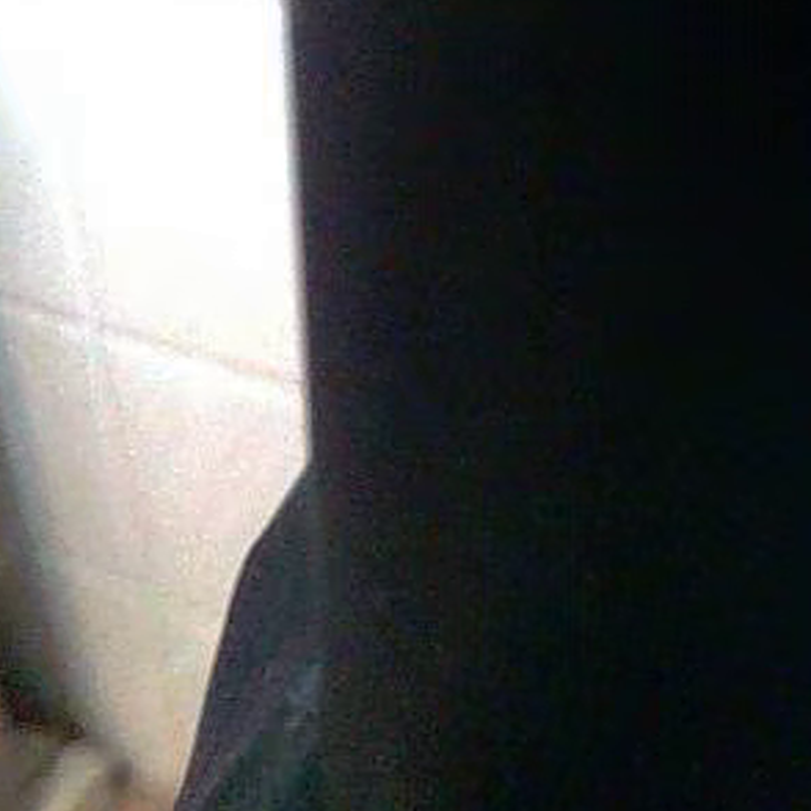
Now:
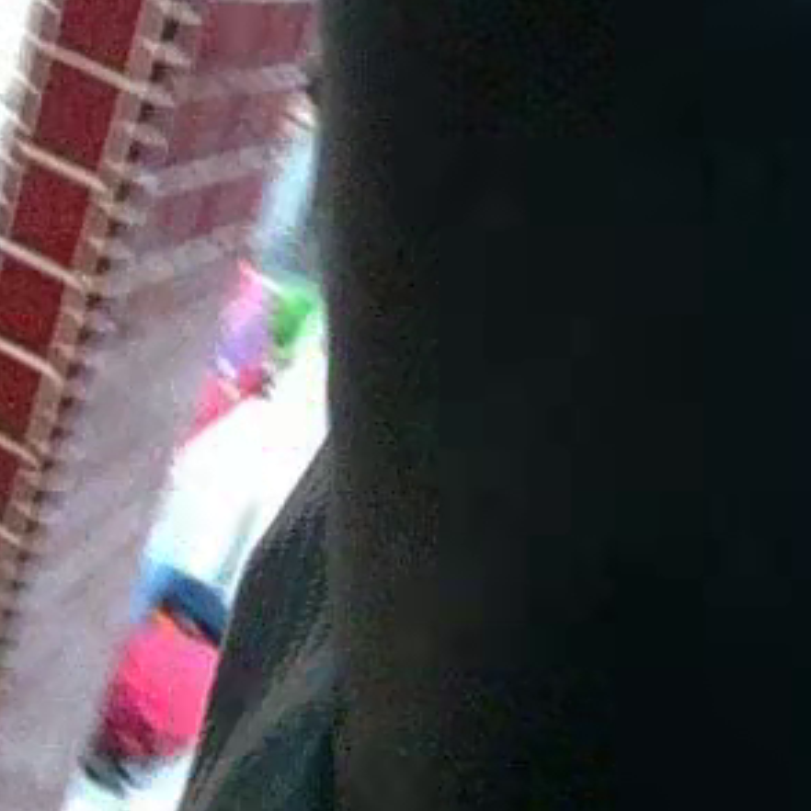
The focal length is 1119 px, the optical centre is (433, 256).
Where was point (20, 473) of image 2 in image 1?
hidden
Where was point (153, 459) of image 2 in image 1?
hidden
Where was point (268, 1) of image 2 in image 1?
out of view
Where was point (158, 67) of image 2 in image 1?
out of view
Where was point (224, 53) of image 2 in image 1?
out of view
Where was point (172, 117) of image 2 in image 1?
out of view
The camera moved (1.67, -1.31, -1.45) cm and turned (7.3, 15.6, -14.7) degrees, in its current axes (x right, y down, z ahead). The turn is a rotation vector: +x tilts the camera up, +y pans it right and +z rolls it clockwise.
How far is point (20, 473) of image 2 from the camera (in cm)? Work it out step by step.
Same point in image 1: hidden, so can't triangulate
Depth by eye ≈ 53.5 cm
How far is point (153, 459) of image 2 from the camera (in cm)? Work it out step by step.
Same point in image 1: hidden, so can't triangulate
Depth by eye ≈ 62.1 cm
